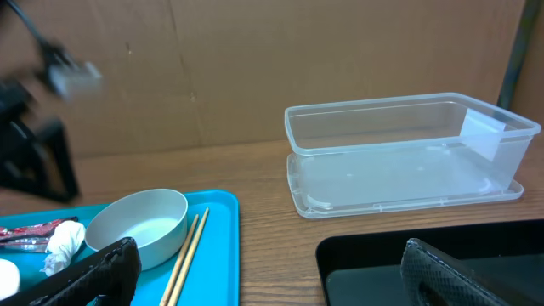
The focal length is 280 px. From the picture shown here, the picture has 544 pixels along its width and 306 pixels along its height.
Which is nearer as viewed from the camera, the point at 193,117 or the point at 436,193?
the point at 436,193

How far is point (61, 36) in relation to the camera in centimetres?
53.5

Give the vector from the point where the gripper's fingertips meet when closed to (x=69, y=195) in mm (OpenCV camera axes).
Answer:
(-180, 5, 151)

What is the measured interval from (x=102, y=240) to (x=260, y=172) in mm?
270

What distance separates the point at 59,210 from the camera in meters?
0.436

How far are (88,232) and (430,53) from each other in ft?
2.230

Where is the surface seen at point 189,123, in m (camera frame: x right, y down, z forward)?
(-0.183, -0.064, 0.627)

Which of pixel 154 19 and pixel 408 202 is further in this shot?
pixel 154 19

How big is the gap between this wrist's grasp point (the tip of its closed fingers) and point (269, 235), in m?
0.281

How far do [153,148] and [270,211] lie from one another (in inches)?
14.90

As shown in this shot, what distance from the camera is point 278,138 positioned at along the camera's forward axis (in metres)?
0.651

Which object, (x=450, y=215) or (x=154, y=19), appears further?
(x=154, y=19)

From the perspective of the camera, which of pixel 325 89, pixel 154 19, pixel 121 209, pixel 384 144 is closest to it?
pixel 384 144

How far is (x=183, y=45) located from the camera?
0.550 meters

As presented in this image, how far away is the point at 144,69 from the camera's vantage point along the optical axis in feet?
1.865

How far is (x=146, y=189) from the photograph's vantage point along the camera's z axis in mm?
504

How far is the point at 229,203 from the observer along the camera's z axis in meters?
0.421

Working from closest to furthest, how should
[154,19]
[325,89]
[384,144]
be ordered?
[384,144], [154,19], [325,89]

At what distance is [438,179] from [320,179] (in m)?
0.171

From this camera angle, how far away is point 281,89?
59.9 cm

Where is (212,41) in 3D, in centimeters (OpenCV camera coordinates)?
(-11.5, -22.1, 54.8)

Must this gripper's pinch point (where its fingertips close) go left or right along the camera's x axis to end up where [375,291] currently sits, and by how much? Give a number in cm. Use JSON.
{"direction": "right", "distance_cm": 10.8}

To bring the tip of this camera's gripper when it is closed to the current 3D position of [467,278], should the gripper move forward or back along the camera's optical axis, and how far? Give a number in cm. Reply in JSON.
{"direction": "back", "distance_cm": 2.9}

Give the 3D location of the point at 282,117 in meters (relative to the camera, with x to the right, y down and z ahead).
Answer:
(0.030, -0.078, 0.627)

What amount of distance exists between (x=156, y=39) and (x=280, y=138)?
1.085 ft

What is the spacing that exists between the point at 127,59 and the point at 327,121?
42.2 cm

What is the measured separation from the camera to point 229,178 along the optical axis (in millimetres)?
513
